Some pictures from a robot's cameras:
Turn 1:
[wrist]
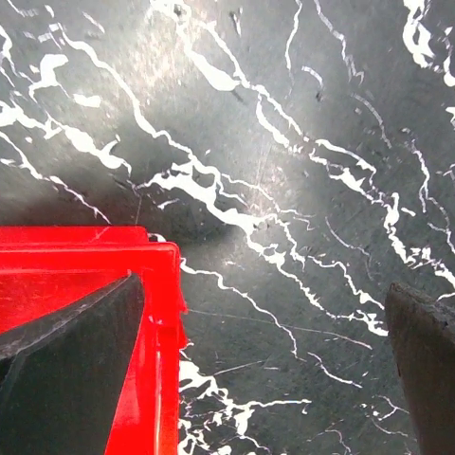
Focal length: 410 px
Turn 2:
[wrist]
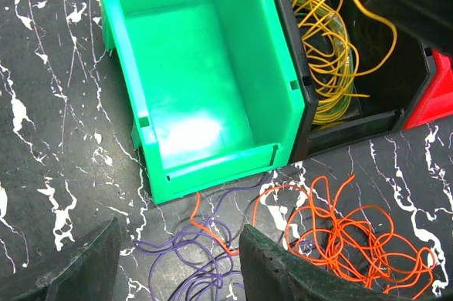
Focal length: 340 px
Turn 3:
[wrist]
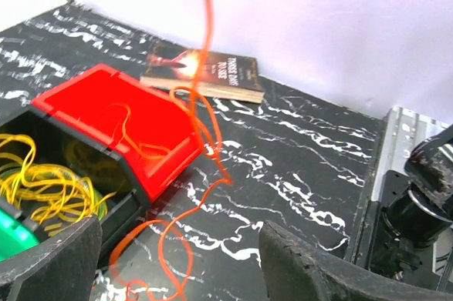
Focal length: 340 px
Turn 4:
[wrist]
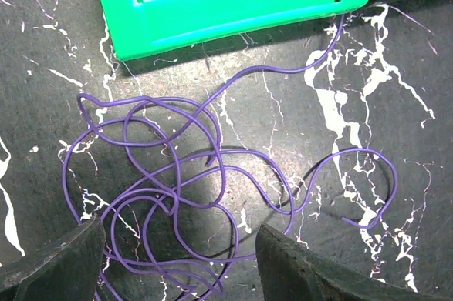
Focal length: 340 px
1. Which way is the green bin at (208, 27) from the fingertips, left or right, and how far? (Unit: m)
right 0.014 m
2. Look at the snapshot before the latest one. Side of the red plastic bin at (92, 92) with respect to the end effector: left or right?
left
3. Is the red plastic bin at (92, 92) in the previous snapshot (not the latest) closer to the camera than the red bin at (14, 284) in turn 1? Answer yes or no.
no
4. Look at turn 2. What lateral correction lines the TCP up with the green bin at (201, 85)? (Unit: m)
right 0.019 m
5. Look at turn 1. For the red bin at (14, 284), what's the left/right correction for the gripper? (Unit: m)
left 0.123 m
